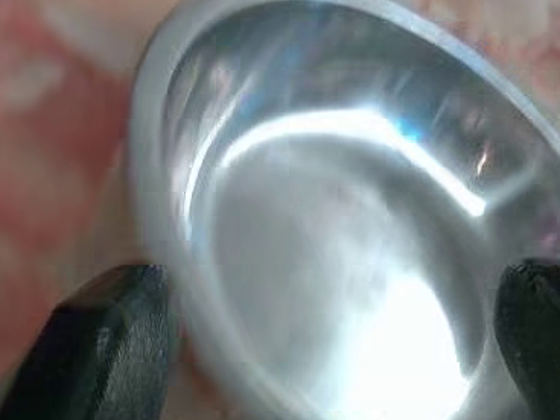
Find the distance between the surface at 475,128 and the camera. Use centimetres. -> About 21 cm.
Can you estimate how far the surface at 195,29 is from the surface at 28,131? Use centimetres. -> About 5 cm.
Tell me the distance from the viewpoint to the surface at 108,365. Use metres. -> About 0.07 m.
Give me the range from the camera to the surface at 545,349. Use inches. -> About 3 in.
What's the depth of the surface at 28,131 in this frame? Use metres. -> About 0.17 m.
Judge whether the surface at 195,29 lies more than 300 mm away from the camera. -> No.
